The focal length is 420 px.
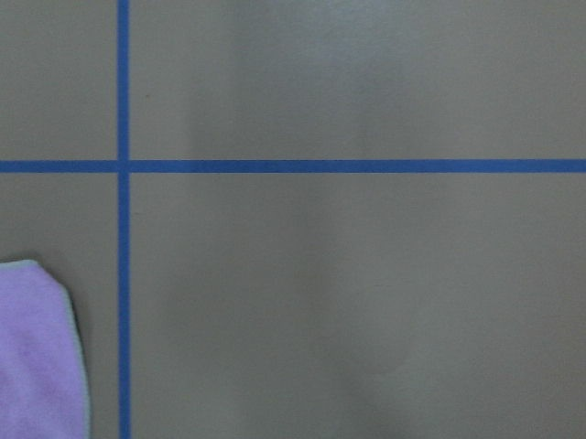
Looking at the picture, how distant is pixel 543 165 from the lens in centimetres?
31.5

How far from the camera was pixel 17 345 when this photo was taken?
35.4 centimetres

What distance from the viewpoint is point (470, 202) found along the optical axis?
32.1cm

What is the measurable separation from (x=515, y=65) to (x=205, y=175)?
25.0 cm

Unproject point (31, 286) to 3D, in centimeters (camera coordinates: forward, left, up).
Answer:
(35.1, 21.8, -5.7)

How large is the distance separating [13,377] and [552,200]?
0.454 m

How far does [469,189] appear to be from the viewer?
1.052ft

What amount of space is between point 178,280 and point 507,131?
280 mm

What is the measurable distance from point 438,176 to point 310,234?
10.7 cm

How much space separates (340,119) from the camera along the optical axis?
0.328 meters

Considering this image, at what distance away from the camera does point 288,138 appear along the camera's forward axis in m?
0.332

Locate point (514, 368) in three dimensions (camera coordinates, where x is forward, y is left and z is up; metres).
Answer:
(0.321, -0.167, -0.114)

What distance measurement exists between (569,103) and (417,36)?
0.404 feet

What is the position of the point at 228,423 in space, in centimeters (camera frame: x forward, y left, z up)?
(34.2, 5.3, -16.7)

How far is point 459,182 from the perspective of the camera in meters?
0.321

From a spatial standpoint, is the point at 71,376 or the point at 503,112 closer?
the point at 503,112

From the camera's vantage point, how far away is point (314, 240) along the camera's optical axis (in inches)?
13.08

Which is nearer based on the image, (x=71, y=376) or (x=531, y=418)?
(x=531, y=418)

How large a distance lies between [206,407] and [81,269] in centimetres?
15.3

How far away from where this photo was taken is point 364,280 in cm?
32.9

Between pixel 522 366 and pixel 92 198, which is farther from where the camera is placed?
pixel 92 198
